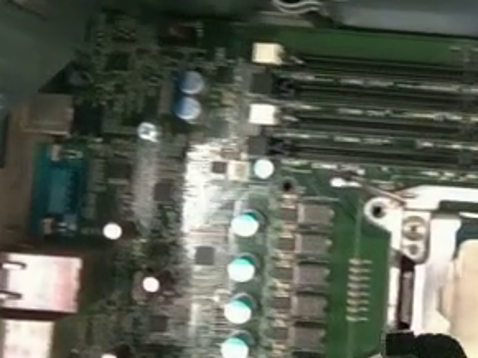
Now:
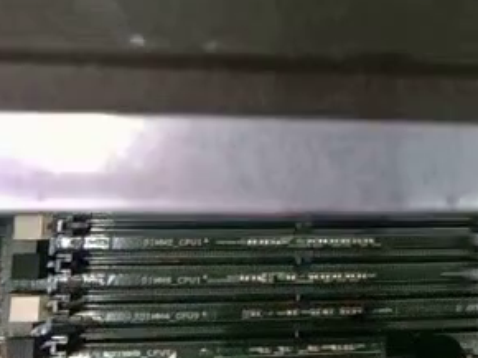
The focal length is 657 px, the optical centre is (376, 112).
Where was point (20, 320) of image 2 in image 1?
[258, 122]
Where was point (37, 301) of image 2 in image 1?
[271, 108]
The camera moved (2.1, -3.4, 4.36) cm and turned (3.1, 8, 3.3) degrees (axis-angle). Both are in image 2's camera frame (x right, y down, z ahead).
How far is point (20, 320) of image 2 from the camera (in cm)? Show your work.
In image 1: (258, 122)
Lens distortion: too large to triangulate
Depth ≈ 16.0 cm
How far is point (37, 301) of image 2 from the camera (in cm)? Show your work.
In image 1: (271, 108)
Lens distortion: too large to triangulate
Depth ≈ 16.1 cm
